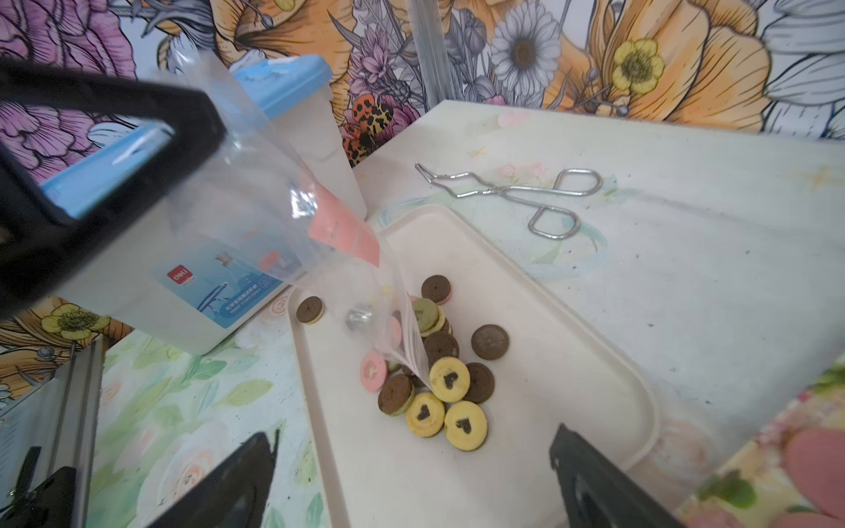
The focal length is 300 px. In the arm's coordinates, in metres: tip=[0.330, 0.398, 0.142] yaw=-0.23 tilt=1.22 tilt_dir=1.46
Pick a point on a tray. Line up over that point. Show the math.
Tray: at (572, 365)
Spot straight below the gripper: (479, 504)
Gap right in the image ≈ 0.078 m
Gap up in the image ≈ 0.075 m
Image right, in the arm's axes = (cos(yaw), sin(yaw)) = (cos(-0.23), sin(-0.23)) = (0.974, -0.228)
Image up, in the arm's axes = (-sin(yaw), cos(yaw)) = (0.228, 0.974)
Move = gap right × image right + gap up × image up = 0.078 × (0.974, -0.228) + 0.075 × (0.228, 0.974) = (0.093, 0.055) m
Target = tip + move = (0.330, 0.398) + (0.093, 0.055) = (0.423, 0.453) m
Distance to move = √(0.093² + 0.055²) = 0.108 m
Lined up already (within 0.02 m)? 0.108 ≥ 0.02, so no
